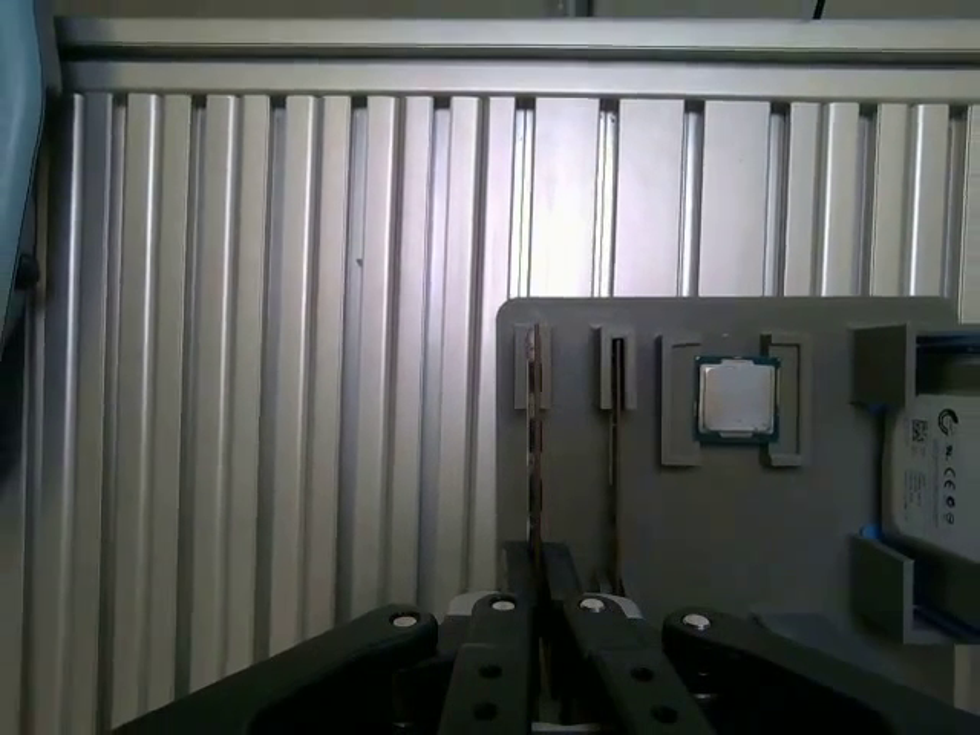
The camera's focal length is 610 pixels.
A grasp on the square silver CPU chip at (x=737, y=386) requires a jaw opening of about 3.4 centimeters.
Looking through the camera, the square silver CPU chip at (x=737, y=386) is about 26.0 centimeters away.
